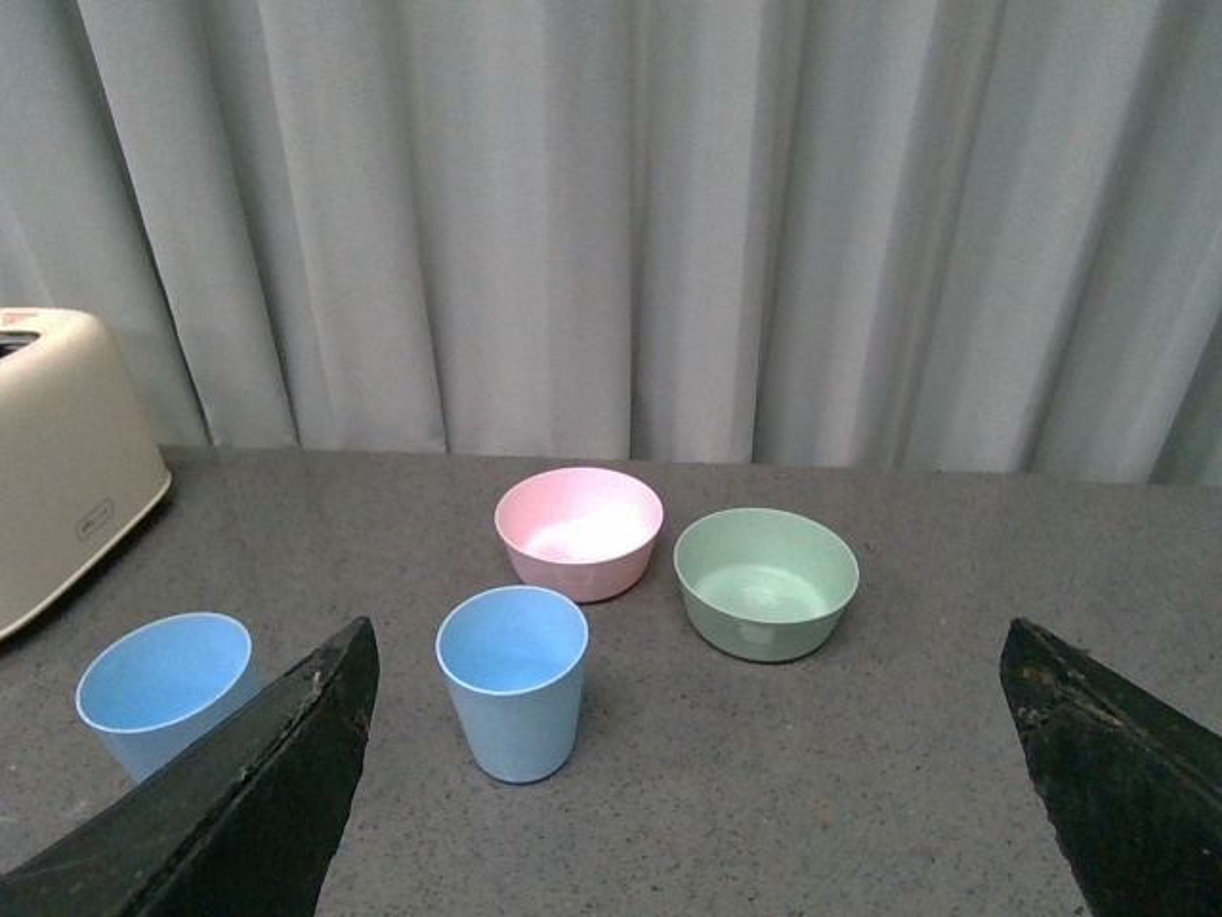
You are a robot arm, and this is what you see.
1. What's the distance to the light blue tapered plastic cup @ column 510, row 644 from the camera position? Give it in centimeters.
42.8cm
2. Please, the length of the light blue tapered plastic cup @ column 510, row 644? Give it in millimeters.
100mm
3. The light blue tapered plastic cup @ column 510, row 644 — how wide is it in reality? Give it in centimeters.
6.4cm
